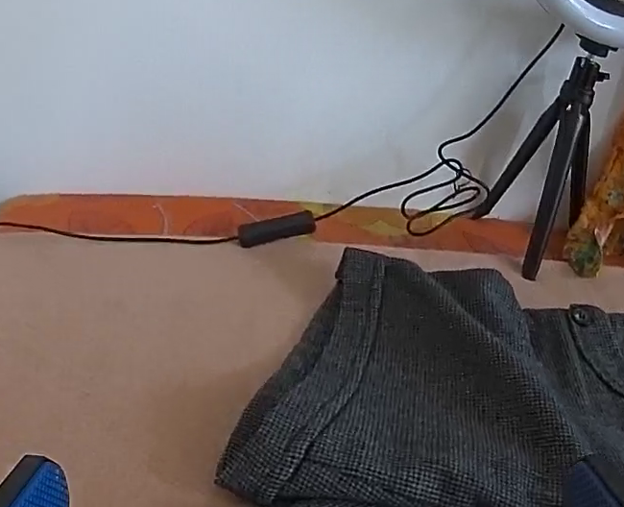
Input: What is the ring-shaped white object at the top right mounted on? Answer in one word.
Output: Tripod
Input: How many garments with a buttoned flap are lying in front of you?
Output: There is one.
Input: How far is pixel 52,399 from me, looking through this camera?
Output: around 13.7 inches
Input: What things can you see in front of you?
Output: Dark grey checked garment, black tripod with white light, black cable with inline controller, orange patterned fabric
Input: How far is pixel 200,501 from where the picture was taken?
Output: around 11.8 inches
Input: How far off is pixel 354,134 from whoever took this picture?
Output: around 21.9 inches
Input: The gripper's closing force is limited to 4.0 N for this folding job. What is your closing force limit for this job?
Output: My closing force limit is 4.0 N.
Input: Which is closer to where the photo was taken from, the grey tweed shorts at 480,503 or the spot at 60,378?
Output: the grey tweed shorts
